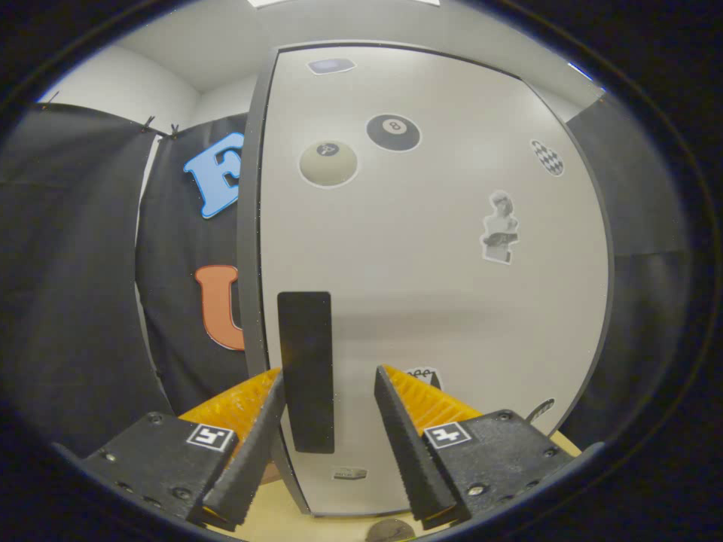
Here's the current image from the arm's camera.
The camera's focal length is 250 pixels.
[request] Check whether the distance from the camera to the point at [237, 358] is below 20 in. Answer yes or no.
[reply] no
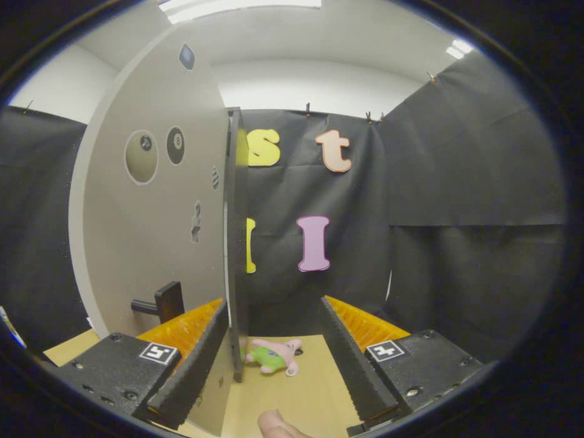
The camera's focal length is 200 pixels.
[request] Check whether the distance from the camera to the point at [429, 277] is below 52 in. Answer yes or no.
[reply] yes
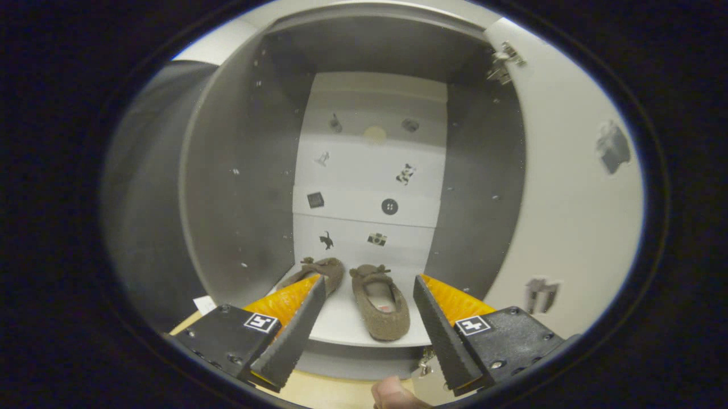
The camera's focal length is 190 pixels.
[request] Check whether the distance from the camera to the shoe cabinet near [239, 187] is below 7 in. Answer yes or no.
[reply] no
